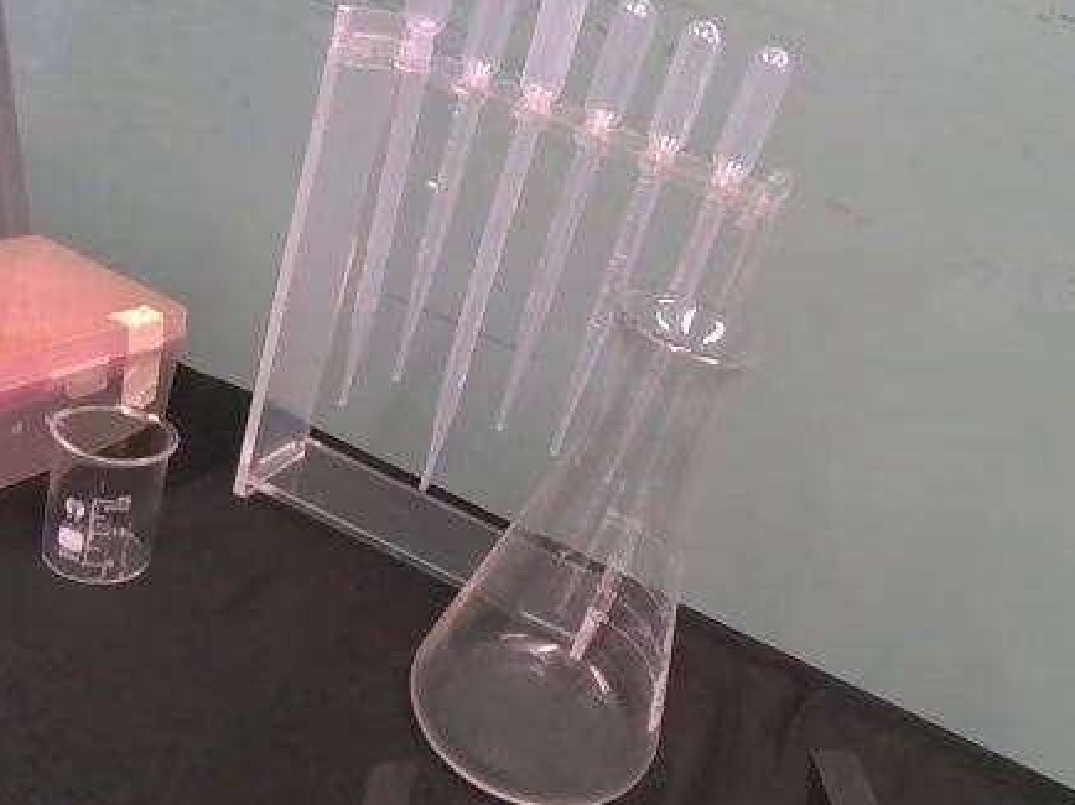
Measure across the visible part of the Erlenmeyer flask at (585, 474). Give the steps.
True span ≈ 15.4 cm
Opposite edges: (514, 800), (625, 297)
Span in the image = sqrt((625 - 514)^2 + (800 - 297)^2) = 515 px
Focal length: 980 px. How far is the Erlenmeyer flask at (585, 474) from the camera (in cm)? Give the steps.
Distance from the camera = focal length * true span / span in the image = 980 * 15.4 / 515 = 29.3 cm
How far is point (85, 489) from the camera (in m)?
0.30
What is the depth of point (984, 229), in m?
0.56
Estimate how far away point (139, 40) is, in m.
0.72
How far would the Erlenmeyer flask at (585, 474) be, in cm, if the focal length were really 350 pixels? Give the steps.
Distance from the camera = focal length * true span / span in the image = 350 * 15.4 / 515 = 10.5 cm
